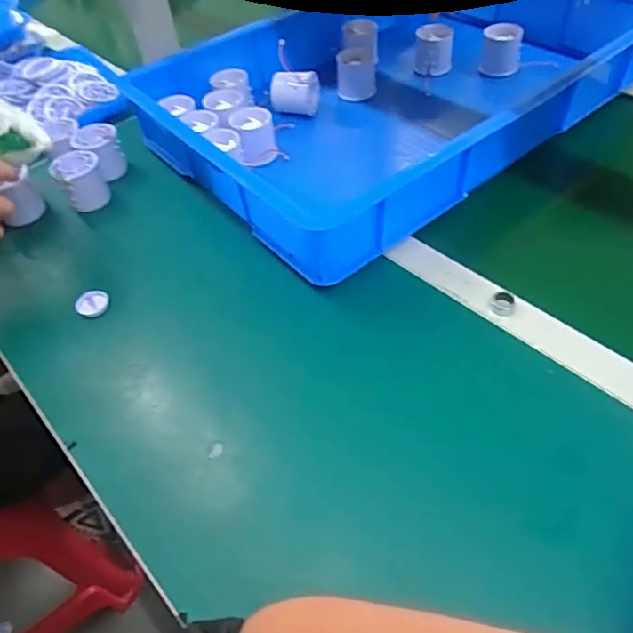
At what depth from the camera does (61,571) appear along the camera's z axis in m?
0.905

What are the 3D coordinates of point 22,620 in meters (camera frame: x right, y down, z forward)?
(-0.607, 0.629, 1.100)

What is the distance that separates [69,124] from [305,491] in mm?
548

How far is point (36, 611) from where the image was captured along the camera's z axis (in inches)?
43.78

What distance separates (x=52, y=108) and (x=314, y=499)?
661 millimetres

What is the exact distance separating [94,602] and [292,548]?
2.542ft

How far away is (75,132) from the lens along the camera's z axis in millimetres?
663

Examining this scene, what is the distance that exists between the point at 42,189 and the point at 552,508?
0.637m

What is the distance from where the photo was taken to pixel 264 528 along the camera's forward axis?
1.370ft

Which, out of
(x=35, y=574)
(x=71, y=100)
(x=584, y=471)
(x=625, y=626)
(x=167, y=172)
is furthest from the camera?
(x=35, y=574)

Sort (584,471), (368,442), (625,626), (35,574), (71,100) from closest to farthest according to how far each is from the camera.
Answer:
1. (625,626)
2. (584,471)
3. (368,442)
4. (71,100)
5. (35,574)

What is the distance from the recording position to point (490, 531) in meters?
0.396

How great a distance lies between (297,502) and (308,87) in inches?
20.31

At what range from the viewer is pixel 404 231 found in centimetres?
55.6

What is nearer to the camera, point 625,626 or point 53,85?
point 625,626

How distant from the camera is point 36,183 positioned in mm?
639

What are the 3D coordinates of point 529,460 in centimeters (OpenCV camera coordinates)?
(16.4, 11.2, 41.1)

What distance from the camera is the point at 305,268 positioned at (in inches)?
20.83

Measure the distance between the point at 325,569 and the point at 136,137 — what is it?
58.5 centimetres

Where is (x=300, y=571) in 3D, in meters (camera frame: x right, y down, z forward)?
(-0.012, 0.189, 0.395)

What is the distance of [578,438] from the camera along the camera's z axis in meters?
0.410

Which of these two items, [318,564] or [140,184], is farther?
[140,184]

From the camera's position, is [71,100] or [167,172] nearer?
[167,172]
